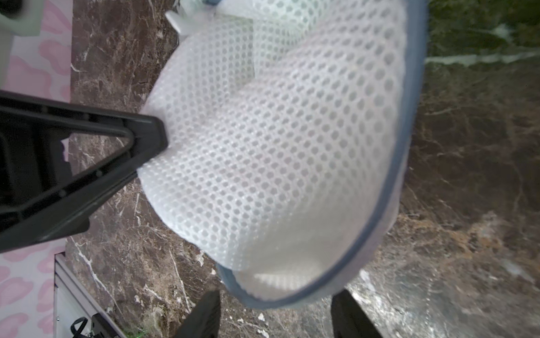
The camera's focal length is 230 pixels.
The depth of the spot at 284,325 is 22.2 centimeters.
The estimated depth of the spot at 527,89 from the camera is 13.0 centimeters.
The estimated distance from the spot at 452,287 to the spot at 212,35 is 20.4 centimeters.
